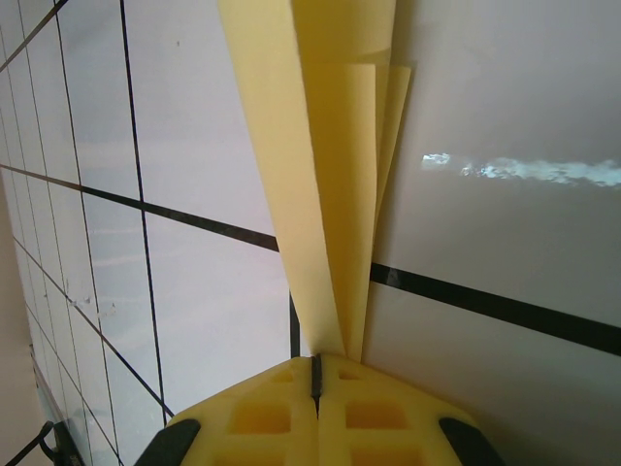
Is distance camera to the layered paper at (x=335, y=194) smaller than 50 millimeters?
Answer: no
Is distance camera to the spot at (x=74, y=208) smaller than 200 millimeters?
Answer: no
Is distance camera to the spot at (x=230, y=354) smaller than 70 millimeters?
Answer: no
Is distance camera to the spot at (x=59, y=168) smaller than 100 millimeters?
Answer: no
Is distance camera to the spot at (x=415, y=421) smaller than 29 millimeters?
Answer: no
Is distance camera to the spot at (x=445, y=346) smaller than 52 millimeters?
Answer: no
